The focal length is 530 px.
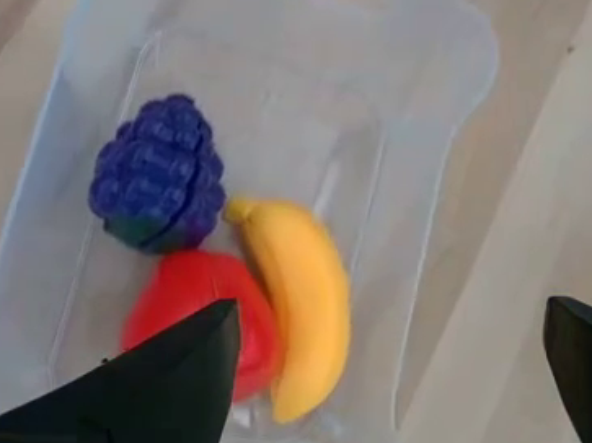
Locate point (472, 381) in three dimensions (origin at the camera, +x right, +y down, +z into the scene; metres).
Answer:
(0.092, 0.083, 0.266)

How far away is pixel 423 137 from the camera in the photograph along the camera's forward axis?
26.7 centimetres

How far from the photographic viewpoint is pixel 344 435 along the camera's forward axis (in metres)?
0.248

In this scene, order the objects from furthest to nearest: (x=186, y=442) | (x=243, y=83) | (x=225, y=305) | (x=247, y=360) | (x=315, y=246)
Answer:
(x=243, y=83) → (x=315, y=246) → (x=247, y=360) → (x=225, y=305) → (x=186, y=442)

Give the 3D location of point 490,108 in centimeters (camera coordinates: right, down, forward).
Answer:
(10.5, -6.1, 27.8)

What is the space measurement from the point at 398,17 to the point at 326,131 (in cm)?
7.3

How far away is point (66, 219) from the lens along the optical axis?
225 millimetres

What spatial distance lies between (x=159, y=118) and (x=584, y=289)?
243 millimetres

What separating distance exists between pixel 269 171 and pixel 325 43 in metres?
0.070

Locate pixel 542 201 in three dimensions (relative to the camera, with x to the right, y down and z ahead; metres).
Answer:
(0.137, -0.011, 0.282)

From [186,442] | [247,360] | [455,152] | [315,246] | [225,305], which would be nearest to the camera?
[186,442]

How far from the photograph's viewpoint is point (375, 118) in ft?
0.856

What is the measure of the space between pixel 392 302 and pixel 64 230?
150 millimetres

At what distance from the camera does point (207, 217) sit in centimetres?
19.9

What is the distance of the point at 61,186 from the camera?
226mm

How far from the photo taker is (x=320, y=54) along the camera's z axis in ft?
0.841

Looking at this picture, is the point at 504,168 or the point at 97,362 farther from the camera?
the point at 504,168

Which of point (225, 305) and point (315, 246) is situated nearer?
point (225, 305)

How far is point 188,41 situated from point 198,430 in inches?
7.74

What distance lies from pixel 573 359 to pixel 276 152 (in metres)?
0.178

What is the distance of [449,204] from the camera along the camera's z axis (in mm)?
268

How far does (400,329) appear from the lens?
0.846ft

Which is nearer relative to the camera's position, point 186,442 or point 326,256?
point 186,442
